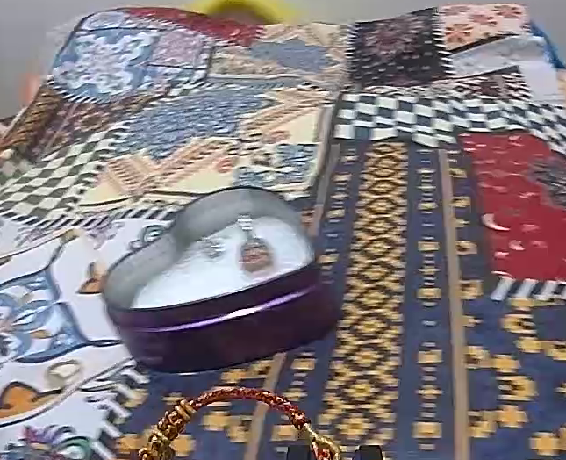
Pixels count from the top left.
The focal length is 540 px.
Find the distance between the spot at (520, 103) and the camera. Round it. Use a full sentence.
As far as I can tell, the spot at (520, 103) is 18 inches from the camera.
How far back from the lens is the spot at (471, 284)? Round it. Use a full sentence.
The spot at (471, 284) sits 9 inches from the camera.
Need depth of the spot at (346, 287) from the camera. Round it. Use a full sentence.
As far as I can tell, the spot at (346, 287) is 10 inches from the camera.
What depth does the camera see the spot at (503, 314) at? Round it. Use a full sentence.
From the viewpoint of this photo, the spot at (503, 314) is 8 inches away.
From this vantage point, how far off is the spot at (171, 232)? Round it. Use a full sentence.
From where the picture was taken, the spot at (171, 232) is about 11 inches away.
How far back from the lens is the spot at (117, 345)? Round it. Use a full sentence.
The distance between the camera and the spot at (117, 345) comes out to 10 inches.
